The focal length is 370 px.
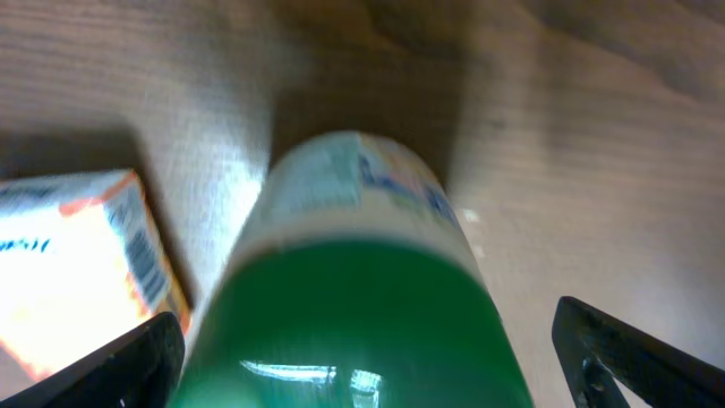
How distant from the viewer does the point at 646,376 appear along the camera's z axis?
0.066 m

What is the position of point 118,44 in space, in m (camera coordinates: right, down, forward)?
(-0.072, -0.047, 0.108)

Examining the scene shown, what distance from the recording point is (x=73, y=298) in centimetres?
11.7

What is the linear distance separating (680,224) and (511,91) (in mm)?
94

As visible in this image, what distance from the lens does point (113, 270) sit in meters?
0.116

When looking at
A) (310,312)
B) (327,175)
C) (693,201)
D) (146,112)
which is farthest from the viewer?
(693,201)

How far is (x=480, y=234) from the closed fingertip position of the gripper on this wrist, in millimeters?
72

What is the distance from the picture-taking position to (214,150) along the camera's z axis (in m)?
0.125

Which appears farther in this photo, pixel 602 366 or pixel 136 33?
pixel 136 33

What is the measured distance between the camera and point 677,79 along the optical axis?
0.116m

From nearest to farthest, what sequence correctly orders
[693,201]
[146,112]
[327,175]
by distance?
[327,175] → [146,112] → [693,201]

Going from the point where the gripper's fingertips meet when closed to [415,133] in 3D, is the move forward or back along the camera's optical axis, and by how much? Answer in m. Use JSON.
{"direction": "forward", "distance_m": 0.029}

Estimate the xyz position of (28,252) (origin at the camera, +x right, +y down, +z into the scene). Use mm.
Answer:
(-99, 15, 109)

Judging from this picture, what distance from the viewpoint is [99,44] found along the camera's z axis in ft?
0.355

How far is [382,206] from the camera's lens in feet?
0.277

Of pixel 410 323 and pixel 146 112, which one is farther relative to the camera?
pixel 146 112

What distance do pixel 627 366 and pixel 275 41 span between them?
11.7 cm

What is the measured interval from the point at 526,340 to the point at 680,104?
11.5 centimetres

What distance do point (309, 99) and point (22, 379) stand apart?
203mm

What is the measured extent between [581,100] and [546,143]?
0.017m

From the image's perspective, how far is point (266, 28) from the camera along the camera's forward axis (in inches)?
4.22

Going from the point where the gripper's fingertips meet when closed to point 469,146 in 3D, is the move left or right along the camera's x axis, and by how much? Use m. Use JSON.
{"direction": "right", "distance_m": 0.038}

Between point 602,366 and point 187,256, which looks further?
point 187,256

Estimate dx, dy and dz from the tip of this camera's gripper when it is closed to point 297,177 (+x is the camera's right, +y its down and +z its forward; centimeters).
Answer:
(-1.7, -4.2, 0.7)

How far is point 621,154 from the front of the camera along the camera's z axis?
12.9 centimetres

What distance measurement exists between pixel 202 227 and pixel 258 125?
0.048 m

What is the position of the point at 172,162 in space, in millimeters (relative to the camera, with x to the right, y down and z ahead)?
(-65, -14, 127)
